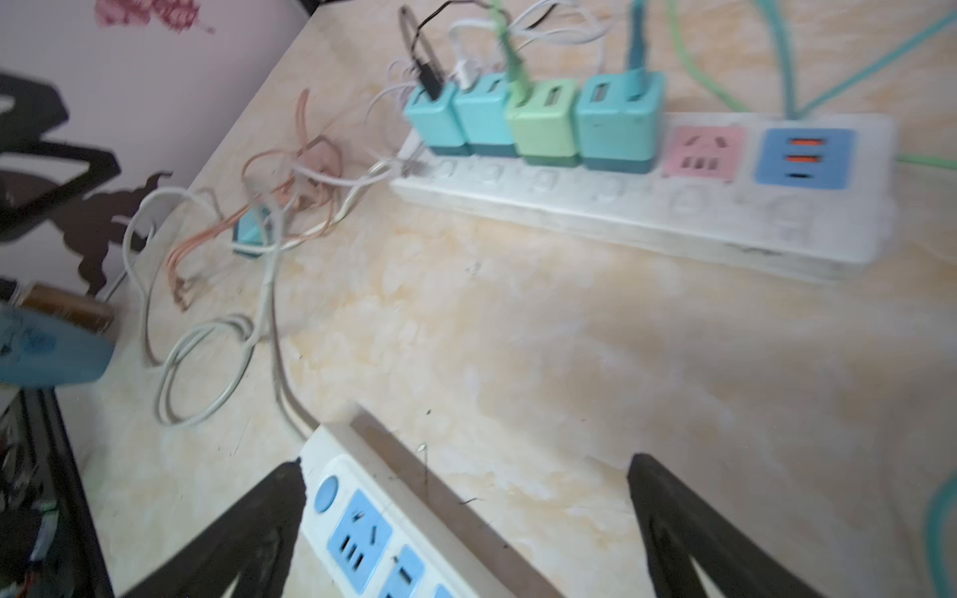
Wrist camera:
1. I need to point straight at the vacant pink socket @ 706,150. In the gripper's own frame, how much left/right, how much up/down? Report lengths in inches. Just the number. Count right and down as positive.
+5.4, -2.6
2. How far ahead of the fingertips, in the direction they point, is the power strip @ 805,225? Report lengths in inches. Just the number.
3.4
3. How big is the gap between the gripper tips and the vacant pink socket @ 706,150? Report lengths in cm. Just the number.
20.4
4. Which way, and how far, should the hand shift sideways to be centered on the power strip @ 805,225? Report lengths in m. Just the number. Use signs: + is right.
+0.161
